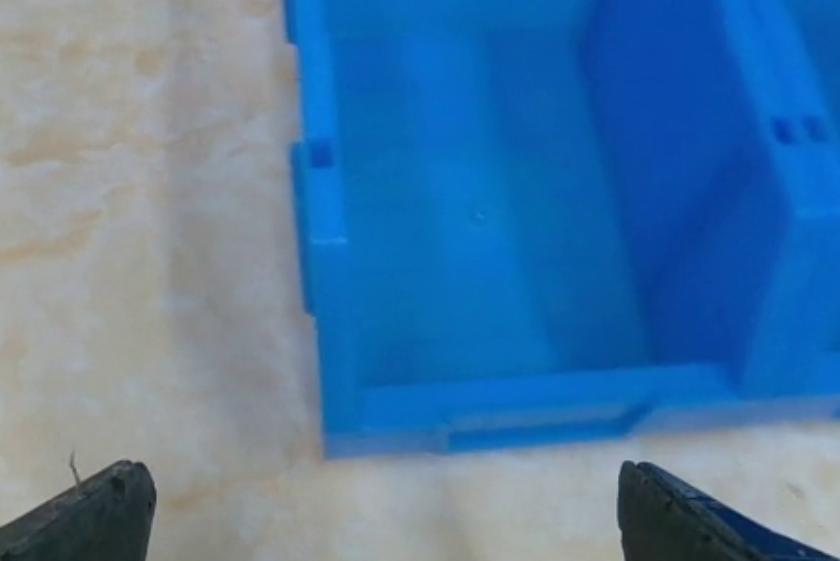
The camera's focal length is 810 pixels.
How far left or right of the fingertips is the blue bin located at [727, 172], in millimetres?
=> Roughly 115 millimetres right.
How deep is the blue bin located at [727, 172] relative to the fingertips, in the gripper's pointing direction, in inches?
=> Something like 5.6 inches.
